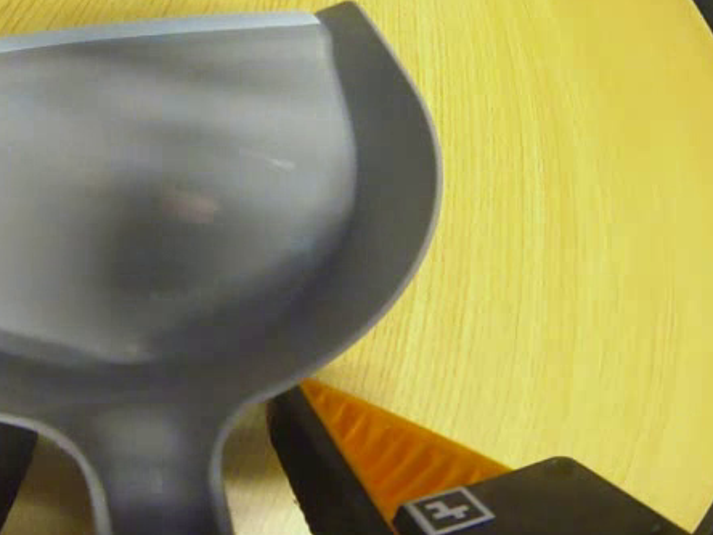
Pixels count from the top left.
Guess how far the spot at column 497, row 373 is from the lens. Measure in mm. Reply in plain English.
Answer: Measured from the camera, the spot at column 497, row 373 is 193 mm away.
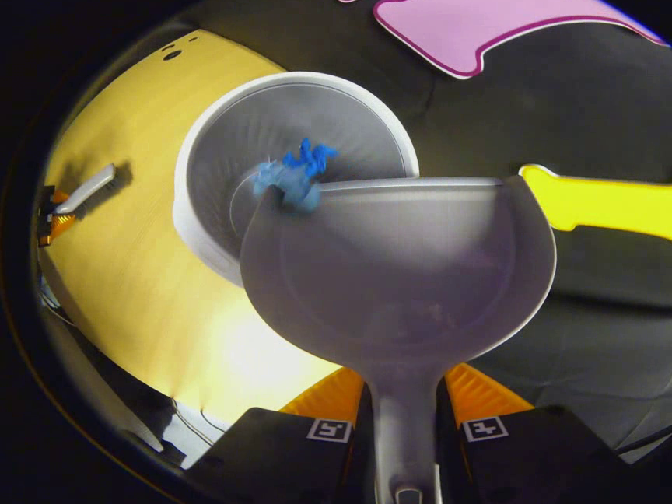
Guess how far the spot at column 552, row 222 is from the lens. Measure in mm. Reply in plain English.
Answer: Measured from the camera, the spot at column 552, row 222 is 274 mm away.
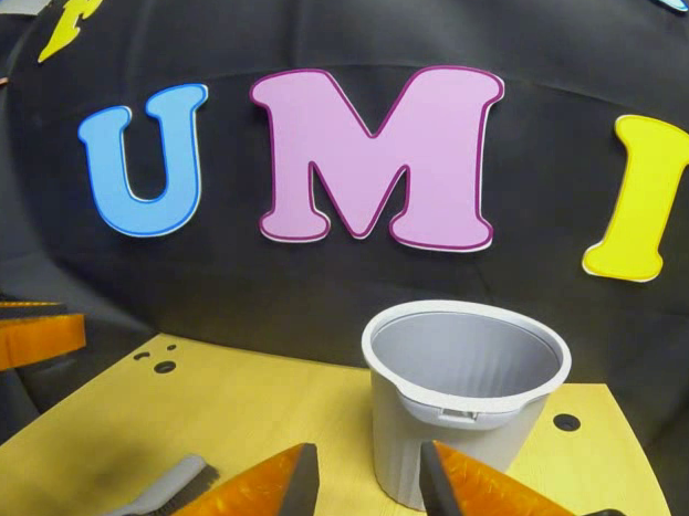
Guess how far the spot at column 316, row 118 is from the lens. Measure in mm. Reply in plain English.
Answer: Measured from the camera, the spot at column 316, row 118 is 482 mm away.
